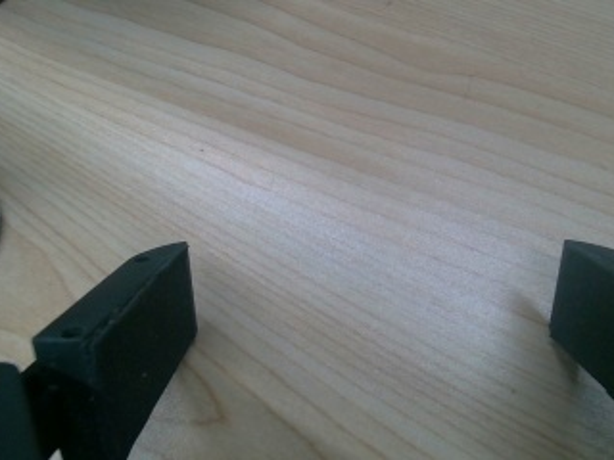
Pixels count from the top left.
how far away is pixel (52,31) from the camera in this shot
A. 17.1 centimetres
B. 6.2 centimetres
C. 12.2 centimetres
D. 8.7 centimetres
A. 17.1 centimetres
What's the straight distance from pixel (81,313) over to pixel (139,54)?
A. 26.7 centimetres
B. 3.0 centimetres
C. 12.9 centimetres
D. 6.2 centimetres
C. 12.9 centimetres
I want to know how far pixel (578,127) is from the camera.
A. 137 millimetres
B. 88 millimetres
A. 137 millimetres
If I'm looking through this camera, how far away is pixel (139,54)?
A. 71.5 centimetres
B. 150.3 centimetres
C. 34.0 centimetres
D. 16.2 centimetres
D. 16.2 centimetres
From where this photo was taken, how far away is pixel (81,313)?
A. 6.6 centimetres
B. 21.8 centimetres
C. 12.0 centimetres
A. 6.6 centimetres
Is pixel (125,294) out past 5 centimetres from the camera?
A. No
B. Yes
B. Yes
